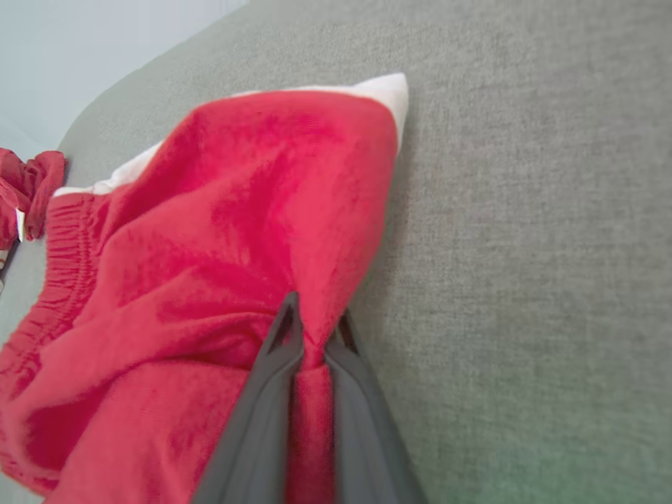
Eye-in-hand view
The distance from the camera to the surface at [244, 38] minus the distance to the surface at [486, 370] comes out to 14 centimeters.
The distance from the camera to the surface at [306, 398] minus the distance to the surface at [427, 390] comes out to -2 centimeters.
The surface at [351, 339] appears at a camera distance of 8 centimeters.
